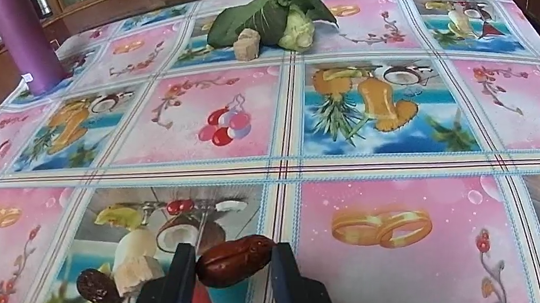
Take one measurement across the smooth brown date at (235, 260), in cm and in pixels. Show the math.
Actual span ~ 1.5 cm
Edges: (229, 241), (242, 280)
Span in pixels = sqrt((242 - 229)**2 + (280 - 241)**2) = 41 px
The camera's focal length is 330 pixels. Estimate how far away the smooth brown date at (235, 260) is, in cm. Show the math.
Distance = focal length * actual span / span in pixels = 330 * 1.5 / 41 = 12.1 cm
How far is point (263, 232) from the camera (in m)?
0.17
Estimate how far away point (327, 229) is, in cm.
16.2
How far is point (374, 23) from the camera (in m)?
0.32
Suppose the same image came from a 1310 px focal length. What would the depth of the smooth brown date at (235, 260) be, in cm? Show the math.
Distance = focal length * actual span / span in pixels = 1310 * 1.5 / 41 = 47.9 cm
